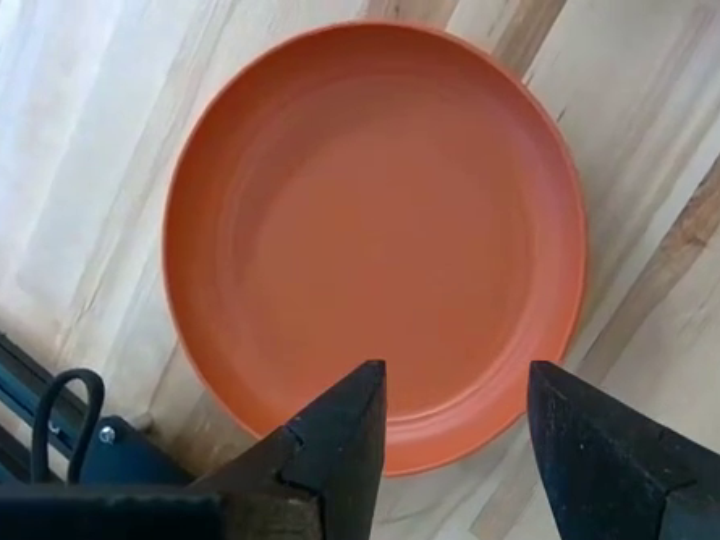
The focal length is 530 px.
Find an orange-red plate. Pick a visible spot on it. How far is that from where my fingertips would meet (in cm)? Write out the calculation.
Where the fingertips would meet: pixel (464, 385), depth ≈ 11.0 cm
Orange-red plate: pixel (374, 238), depth ≈ 25.4 cm
Ahead = object depth - fingertip depth = 25.4 - 11.0 = 14.4 cm
Right of the fingertips ≈ -3.0 cm
Down from the fingertips ≈ -4.6 cm
Total distance = √(ahead² + right² + down²) = √(14.4² + (-3.0)² + (-4.6)²) = 15.4 cm
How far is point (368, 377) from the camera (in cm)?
9.5
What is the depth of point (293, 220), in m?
0.264
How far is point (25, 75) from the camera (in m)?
0.318
